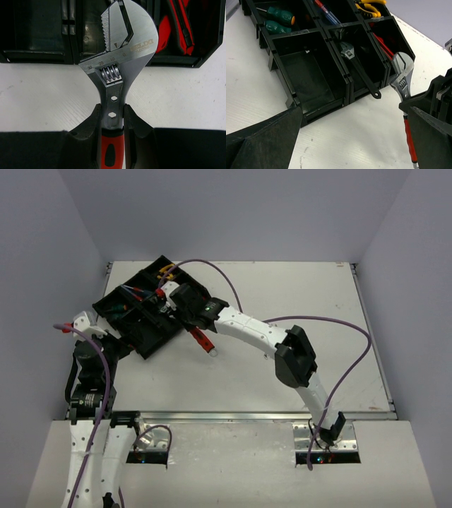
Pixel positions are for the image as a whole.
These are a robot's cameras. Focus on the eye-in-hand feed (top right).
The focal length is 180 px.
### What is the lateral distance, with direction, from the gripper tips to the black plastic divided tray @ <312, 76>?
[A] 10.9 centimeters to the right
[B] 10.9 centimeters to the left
[B]

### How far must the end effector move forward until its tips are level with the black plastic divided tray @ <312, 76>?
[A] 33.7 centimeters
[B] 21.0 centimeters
[B]

